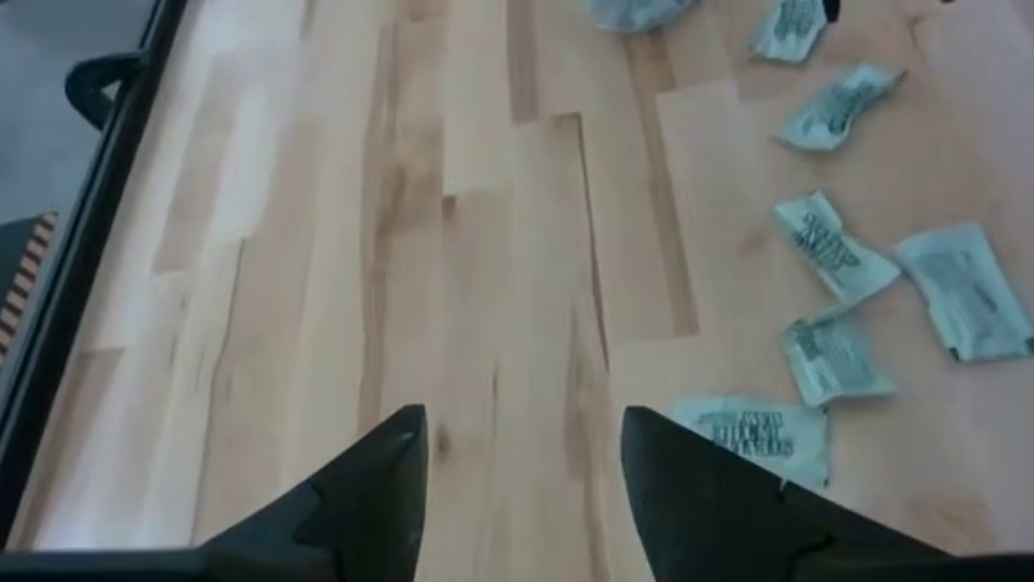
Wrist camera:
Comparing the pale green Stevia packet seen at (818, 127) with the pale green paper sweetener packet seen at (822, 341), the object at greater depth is the pale green Stevia packet.
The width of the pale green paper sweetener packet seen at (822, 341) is 3.2 cm.
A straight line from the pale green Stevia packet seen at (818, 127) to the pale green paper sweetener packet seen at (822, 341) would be 12.1 cm long.
